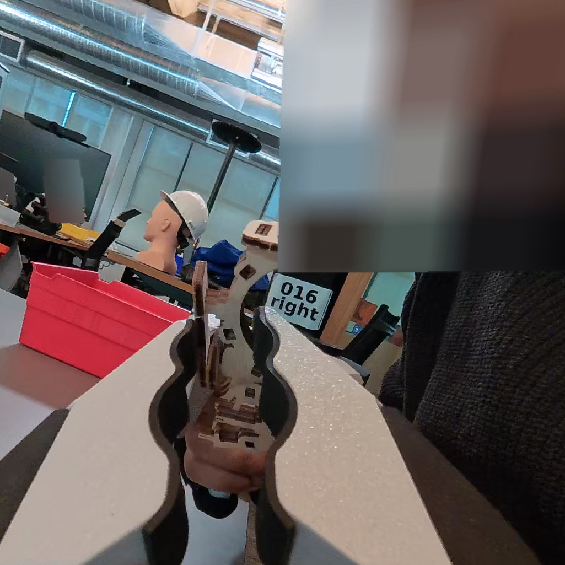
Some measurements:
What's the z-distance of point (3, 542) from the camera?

5.5 cm

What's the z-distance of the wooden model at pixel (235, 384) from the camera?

14.4 cm

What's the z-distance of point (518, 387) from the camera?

21.0 cm

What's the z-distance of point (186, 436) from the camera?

22.3 cm

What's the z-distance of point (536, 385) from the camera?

20.2 cm

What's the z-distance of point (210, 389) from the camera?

14.2 cm

